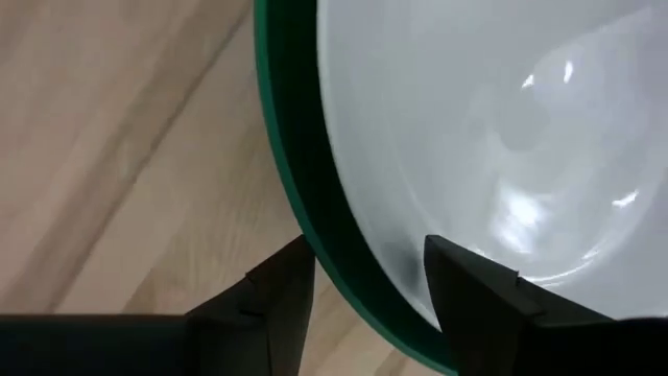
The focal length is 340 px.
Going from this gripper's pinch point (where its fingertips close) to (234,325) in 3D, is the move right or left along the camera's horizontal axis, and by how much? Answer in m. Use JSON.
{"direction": "left", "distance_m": 0.024}

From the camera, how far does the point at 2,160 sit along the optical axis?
13.5 centimetres

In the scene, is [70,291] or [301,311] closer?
[301,311]

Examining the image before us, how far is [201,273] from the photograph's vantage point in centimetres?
16.3

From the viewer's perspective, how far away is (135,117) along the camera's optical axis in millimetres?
142

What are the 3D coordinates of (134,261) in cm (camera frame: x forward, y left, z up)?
(15.5, 9.4, -3.2)

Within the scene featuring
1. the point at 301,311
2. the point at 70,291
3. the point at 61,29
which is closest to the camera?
the point at 301,311

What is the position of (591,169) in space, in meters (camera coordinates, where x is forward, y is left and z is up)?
(0.170, -0.129, 0.011)

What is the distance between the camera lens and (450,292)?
83mm

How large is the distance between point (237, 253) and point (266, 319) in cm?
11.3

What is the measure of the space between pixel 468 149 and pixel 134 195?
15.4 centimetres

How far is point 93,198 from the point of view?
0.145m

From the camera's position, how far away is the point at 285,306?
0.226 feet

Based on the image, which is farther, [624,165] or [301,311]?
[624,165]

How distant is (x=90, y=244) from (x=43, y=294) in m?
0.030

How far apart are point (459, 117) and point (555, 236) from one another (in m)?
0.079

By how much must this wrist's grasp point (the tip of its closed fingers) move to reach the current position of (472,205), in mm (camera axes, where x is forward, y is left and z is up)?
(52, -54, 12)

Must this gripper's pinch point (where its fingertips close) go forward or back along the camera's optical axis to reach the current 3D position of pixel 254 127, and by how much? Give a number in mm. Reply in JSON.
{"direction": "forward", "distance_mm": 44}

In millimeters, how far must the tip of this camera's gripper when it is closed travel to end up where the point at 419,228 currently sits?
47

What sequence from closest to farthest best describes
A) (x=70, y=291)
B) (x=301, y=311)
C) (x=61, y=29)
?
1. (x=301, y=311)
2. (x=61, y=29)
3. (x=70, y=291)

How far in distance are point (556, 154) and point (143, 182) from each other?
0.645 feet

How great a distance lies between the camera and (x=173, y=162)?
149 millimetres

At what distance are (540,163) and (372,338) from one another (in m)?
0.129

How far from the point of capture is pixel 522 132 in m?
0.164

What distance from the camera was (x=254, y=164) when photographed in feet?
0.515

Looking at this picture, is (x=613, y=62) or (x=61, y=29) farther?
(x=613, y=62)

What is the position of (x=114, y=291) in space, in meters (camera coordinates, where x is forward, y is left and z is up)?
(0.156, 0.104, -0.047)
